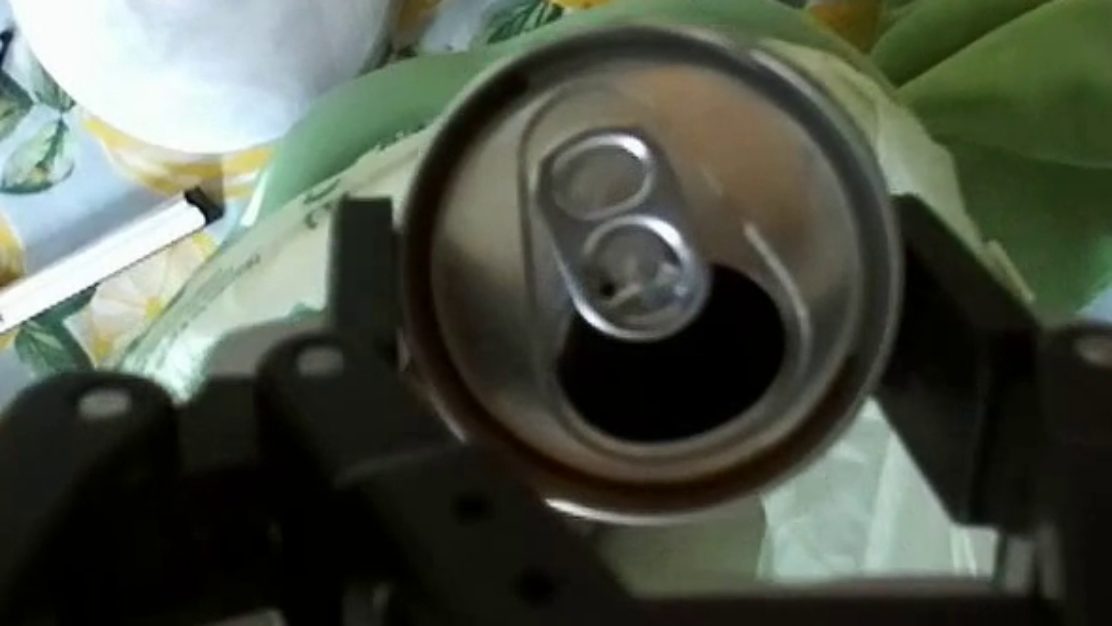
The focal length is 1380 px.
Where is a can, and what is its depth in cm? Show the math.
Pixel: (645, 219)
Edge pixels: (652, 27), (652, 521)
Size in pixels = 521 - 27 = 494 px
True size ≈ 5.2 cm
Depth = focal length × true size / size in pixels = 1380 × 5.2 / 494 = 14.5 cm
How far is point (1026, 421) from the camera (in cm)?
12.0
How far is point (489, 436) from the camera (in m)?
0.148
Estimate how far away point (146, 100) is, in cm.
51.7
